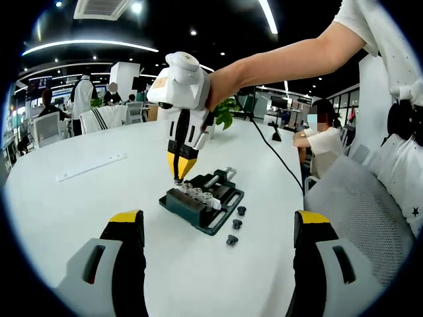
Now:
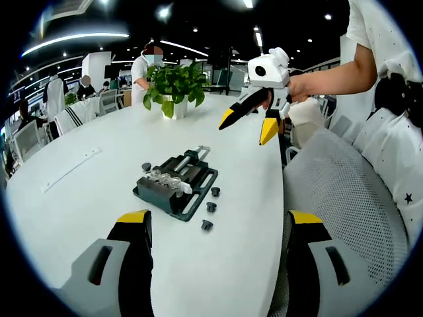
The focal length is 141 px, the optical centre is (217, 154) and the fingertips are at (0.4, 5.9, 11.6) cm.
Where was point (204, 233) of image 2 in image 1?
[228, 248]
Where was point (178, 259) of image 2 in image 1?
[200, 271]
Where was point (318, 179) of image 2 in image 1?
[336, 204]
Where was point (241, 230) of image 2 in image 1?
[263, 248]
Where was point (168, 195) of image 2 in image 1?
[198, 209]
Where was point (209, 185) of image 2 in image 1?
[235, 204]
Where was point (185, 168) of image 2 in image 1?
[213, 186]
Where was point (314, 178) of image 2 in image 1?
[332, 203]
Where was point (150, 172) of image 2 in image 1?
[181, 184]
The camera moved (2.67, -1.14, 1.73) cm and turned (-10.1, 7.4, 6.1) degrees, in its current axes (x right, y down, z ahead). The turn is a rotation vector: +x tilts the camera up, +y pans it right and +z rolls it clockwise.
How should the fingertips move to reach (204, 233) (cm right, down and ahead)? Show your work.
Same point in image 1: (228, 248)
Lens distortion: too large to triangulate
Estimated depth: about 20.0 cm
Right of the camera: about -2.1 cm
Down from the camera: about 12.7 cm
Offset = (right, down, depth) - fingertips = (-2.1, 12.7, 20.0) - (0.4, 5.9, 11.6) = (-2.5, 6.8, 8.4) cm
Between the fingers? no
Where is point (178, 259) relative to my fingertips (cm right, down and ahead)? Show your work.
Same point in image 1: (200, 271)
Lens distortion: too large to triangulate
Estimated depth: about 15.4 cm
Right of the camera: about -5.6 cm
Down from the camera: about 15.1 cm
Offset = (right, down, depth) - fingertips = (-5.6, 15.1, 15.4) - (0.4, 5.9, 11.6) = (-6.0, 9.2, 3.8) cm
Between the fingers? no
